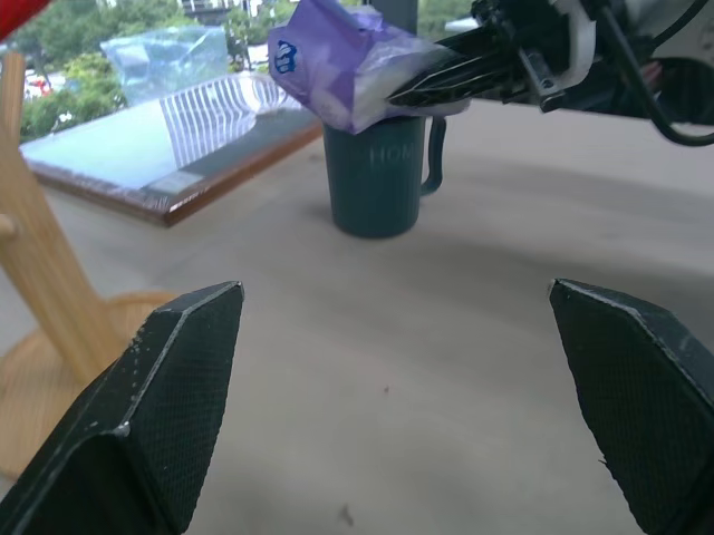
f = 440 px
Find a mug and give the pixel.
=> (377, 176)
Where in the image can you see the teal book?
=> Not in the image
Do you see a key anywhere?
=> No
